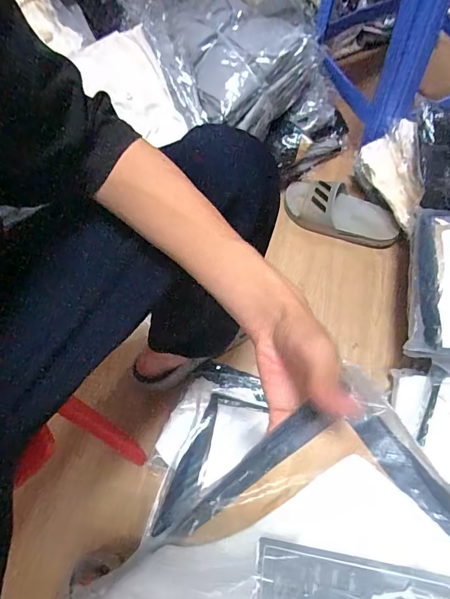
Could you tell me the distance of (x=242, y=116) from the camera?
84.7 cm

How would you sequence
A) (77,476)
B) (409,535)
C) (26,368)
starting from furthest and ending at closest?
(77,476), (26,368), (409,535)

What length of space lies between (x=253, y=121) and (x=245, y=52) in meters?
0.119

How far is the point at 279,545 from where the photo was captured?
21.2cm

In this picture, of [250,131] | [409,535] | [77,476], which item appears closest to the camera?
[409,535]

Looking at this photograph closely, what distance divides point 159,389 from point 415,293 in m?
0.506

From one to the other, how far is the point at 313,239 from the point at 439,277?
328 millimetres

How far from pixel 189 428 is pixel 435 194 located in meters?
0.659

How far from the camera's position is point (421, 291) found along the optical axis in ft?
2.313

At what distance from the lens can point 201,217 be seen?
0.332 m

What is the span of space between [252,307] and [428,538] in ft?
0.614

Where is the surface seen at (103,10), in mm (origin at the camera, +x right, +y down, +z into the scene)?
(-263, -631, 951)

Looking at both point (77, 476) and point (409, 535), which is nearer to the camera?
point (409, 535)

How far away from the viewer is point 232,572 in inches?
8.55

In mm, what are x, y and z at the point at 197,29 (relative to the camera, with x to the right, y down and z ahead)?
(-53, -541, 858)

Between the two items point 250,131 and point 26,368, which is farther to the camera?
point 250,131

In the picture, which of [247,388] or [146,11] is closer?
[247,388]

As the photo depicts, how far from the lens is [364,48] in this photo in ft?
4.109

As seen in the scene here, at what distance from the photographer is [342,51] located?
1271mm

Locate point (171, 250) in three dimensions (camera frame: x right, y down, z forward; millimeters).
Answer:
(-44, -41, 351)

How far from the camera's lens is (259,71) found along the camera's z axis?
794 mm

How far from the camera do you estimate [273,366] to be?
0.974 feet

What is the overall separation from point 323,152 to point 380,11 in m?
0.485
